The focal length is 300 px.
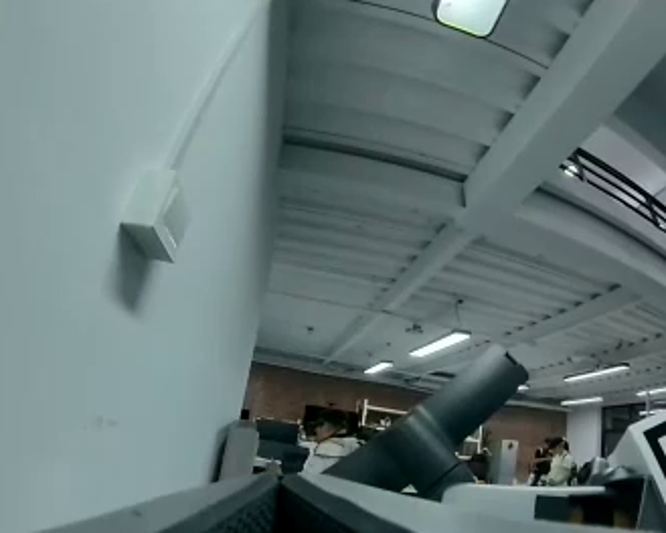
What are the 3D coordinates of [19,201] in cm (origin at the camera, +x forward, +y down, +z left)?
(14.9, -5.8, 21.0)

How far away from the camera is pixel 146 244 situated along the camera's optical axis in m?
0.322

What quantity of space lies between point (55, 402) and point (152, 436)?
0.302m

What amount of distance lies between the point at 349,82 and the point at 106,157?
135.1 cm

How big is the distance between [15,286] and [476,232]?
2.005 meters

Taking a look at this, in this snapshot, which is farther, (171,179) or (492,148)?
(492,148)

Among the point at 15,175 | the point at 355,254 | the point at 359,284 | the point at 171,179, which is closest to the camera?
the point at 15,175

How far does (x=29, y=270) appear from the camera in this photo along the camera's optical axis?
0.163 m

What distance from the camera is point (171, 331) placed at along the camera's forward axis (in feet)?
1.562

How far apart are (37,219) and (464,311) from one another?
11.322ft

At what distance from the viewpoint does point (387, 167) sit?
5.690 ft

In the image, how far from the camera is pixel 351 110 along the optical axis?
148.0cm

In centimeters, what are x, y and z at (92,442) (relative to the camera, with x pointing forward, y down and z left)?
(24.4, 19.4, 27.4)

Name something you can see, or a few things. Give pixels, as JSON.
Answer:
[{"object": "wand", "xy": [448, 414]}]

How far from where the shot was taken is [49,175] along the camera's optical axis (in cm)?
17.6

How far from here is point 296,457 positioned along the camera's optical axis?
9.358ft

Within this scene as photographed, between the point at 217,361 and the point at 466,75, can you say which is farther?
the point at 466,75

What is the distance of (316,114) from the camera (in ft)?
4.966
